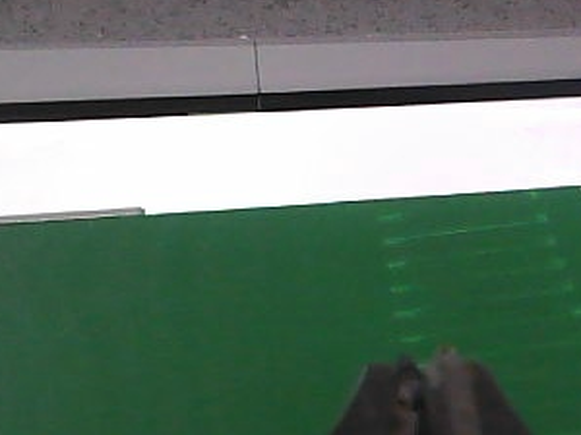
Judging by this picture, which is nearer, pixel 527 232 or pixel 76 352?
pixel 76 352

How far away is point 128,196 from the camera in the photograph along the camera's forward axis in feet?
1.867

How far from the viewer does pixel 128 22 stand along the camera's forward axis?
22.84 inches

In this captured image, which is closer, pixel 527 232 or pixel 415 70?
pixel 527 232

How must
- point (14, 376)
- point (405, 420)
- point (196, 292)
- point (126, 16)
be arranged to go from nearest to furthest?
point (405, 420) → point (14, 376) → point (196, 292) → point (126, 16)

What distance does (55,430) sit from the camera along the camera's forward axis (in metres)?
0.363

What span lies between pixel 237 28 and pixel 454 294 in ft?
0.838

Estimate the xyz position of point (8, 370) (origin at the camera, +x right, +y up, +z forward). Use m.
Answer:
(-0.107, -0.059, 0.386)

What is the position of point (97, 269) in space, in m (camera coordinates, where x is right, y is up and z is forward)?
(-0.082, -0.022, 0.425)

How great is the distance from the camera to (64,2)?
0.570m

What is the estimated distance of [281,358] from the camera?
1.253ft

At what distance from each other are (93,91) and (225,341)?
0.285 metres

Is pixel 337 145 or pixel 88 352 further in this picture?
pixel 337 145

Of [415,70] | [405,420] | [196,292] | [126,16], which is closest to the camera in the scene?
[405,420]

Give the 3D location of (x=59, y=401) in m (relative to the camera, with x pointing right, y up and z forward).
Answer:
(-0.085, -0.069, 0.373)

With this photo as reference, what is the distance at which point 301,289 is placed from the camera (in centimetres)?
41.0

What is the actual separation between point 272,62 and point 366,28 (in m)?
0.068

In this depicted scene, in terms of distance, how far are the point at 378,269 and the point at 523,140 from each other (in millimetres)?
222

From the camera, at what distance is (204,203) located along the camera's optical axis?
562 millimetres

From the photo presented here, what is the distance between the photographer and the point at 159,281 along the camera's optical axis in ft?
1.369

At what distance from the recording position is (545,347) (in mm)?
377

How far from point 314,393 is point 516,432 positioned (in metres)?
0.279

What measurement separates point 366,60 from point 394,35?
0.030m
